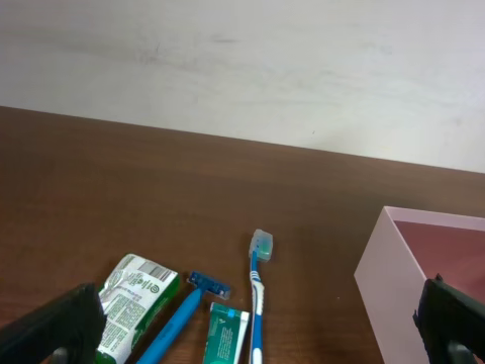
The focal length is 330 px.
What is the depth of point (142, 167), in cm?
48.1
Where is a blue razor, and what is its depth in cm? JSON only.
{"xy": [207, 284], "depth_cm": 29.9}
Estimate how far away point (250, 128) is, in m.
0.622
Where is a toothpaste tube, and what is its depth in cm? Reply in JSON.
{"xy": [227, 325], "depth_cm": 26.7}
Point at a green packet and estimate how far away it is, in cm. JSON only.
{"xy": [137, 291], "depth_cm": 25.4}
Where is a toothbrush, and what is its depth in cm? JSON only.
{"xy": [261, 244], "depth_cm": 35.6}
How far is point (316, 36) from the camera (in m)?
0.540
